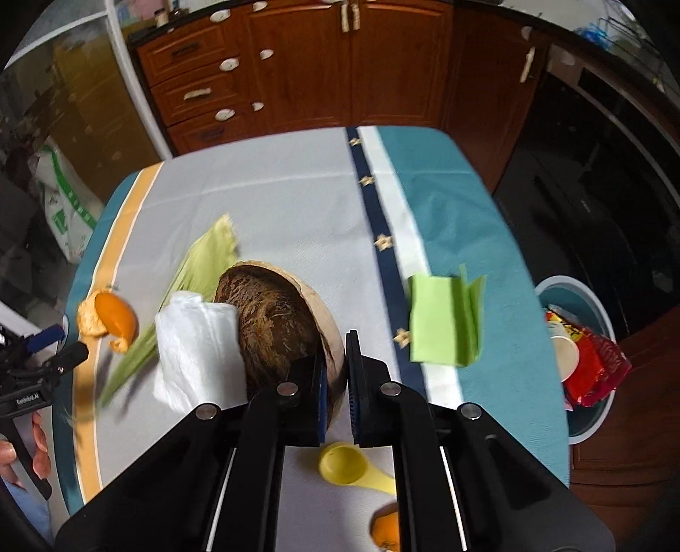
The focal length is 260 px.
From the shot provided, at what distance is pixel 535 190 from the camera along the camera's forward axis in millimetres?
540

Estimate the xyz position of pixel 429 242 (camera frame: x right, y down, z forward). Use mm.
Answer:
(91, -33, 236)

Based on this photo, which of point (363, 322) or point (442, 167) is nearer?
point (363, 322)

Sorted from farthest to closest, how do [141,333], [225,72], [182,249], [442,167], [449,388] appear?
1. [225,72]
2. [442,167]
3. [182,249]
4. [141,333]
5. [449,388]

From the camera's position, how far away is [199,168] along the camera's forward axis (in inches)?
12.64

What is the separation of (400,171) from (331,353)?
254 millimetres

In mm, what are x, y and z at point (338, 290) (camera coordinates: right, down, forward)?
(4, 11, 216)

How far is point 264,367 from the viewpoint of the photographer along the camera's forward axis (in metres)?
0.140

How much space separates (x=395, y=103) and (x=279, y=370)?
3.770 ft

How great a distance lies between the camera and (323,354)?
106mm

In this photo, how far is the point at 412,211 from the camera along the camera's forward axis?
0.254 metres

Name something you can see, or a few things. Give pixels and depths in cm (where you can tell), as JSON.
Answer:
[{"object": "small orange peel", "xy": [386, 530]}, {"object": "crumpled white tissue", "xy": [196, 347], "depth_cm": 14.0}, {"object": "teal bin", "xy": [565, 284]}, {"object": "yellow spoon", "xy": [344, 463], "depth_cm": 14.0}, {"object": "folded green napkin", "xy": [442, 322], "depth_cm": 19.3}]

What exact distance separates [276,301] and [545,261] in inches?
28.99

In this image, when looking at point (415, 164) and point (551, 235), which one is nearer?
point (415, 164)

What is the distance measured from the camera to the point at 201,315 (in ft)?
0.476

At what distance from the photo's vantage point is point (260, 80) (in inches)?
30.69

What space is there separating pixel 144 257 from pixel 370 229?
0.252 meters

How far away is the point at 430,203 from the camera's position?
0.259 m
